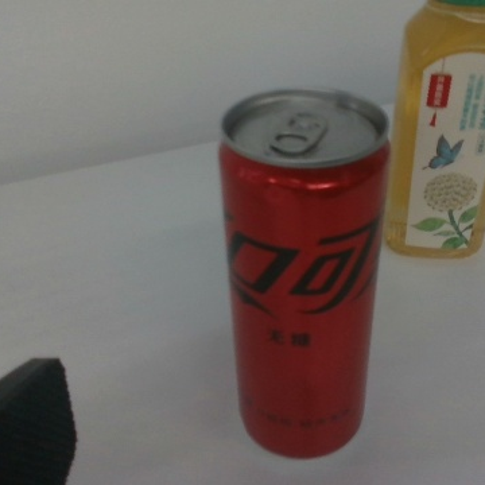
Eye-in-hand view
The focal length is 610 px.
(1) How long is the can at 305,148 in reality? Use inches. Answer in JSON.
Solution: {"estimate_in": 5.9}
(2) Before the grasp: does the can at 305,148 fit within a 1 in grip aperture? Answer in JSON.
Solution: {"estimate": false}
(3) Which one's further back, the can at 305,148 or the bottle at 464,41? Answer in JSON.
Solution: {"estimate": "bottle"}
